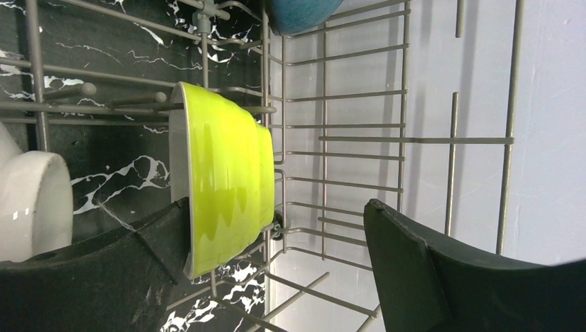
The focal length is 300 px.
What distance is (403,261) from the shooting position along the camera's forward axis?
0.097 m

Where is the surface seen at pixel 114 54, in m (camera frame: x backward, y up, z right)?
(-0.209, 0.080, -0.126)

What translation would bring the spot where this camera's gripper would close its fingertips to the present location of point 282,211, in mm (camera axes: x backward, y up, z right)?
(-195, -31, -4)

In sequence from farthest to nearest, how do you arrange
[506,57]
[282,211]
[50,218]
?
[282,211] > [506,57] > [50,218]

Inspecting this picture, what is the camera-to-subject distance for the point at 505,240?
237mm

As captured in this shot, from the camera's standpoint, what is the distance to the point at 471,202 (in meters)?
0.249

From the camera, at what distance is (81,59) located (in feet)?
0.636

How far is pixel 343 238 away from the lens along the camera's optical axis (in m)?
0.312

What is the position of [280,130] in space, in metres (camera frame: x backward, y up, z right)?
(-0.339, 0.044, -0.014)

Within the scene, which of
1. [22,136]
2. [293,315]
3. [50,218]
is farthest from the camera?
[293,315]

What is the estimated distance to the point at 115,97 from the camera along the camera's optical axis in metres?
0.212

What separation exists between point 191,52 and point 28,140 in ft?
0.440

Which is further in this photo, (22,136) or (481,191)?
(481,191)

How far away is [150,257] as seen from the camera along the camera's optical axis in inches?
3.95

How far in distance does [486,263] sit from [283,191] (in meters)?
0.280

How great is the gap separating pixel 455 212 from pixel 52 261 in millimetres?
272

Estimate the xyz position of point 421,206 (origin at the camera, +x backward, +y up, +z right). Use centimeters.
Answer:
(-27.3, -3.4, 11.7)

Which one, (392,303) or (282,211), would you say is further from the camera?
(282,211)

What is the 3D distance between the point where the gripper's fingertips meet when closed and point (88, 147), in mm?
146

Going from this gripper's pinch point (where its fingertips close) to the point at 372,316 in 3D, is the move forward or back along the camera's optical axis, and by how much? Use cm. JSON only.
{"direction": "forward", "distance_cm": 8.7}

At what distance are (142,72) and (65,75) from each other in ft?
0.164

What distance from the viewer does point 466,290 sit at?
6.3 centimetres

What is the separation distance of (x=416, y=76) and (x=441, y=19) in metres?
0.048

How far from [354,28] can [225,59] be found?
0.417ft

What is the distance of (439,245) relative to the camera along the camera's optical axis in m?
0.085

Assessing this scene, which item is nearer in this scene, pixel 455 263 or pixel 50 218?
pixel 455 263

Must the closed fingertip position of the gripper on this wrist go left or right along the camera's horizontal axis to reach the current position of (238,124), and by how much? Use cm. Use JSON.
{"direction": "left", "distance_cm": 1.9}
